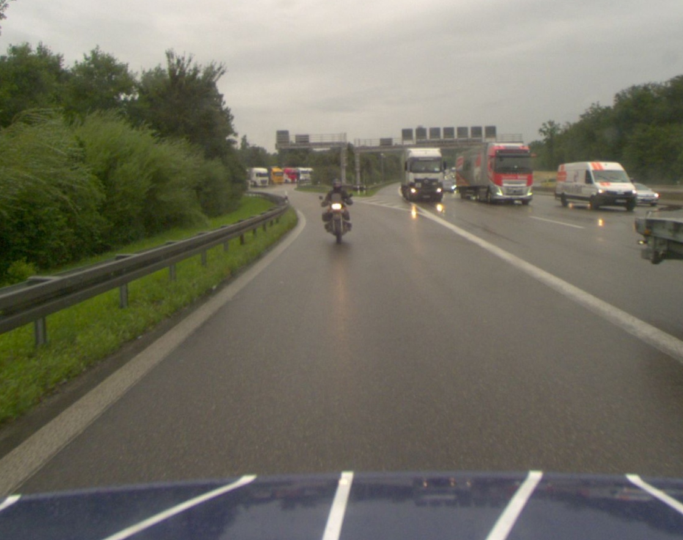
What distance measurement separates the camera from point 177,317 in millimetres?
7373

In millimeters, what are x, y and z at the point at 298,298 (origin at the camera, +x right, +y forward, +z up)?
(-636, 8540, -400)

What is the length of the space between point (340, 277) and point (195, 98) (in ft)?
88.7

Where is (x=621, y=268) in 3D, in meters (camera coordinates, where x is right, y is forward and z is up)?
(4.97, 9.87, 0.05)

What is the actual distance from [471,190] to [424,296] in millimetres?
35795

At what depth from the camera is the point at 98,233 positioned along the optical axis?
1785cm

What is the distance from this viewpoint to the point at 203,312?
8.51 meters

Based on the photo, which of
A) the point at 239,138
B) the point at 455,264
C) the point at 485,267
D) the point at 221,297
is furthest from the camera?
the point at 239,138

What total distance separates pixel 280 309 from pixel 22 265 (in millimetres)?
9460

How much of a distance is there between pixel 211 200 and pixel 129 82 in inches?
330

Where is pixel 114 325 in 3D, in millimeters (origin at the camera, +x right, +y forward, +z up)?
(-2604, 6579, -601)

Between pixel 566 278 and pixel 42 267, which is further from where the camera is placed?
pixel 42 267

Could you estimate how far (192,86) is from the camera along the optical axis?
3587cm

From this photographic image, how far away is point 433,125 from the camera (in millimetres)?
75632

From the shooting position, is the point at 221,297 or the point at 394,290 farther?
the point at 221,297

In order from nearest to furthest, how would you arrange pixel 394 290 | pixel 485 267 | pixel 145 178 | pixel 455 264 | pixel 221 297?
pixel 394 290
pixel 221 297
pixel 485 267
pixel 455 264
pixel 145 178

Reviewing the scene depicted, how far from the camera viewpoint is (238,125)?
43211 millimetres

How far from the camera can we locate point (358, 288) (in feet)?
29.5

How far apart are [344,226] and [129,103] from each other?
22.6 m

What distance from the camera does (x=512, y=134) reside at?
74.1 metres

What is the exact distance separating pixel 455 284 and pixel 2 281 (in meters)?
10.7

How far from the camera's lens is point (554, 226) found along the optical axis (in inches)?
722

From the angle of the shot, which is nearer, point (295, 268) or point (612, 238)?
point (295, 268)
